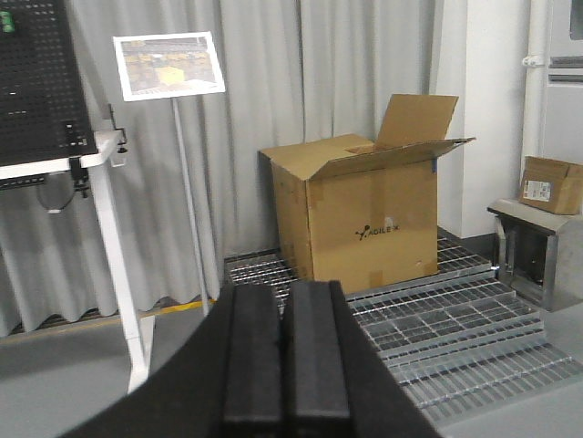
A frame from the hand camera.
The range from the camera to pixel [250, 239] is 216 cm.
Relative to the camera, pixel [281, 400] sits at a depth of 8 cm.
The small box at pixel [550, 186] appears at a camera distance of 176 cm.
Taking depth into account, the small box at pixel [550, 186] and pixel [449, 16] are 85 cm apart.
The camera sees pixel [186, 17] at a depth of 179 cm.
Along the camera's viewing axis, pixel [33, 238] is 184 cm out.
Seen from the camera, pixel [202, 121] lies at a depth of 191 cm.
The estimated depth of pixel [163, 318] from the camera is 197 cm.
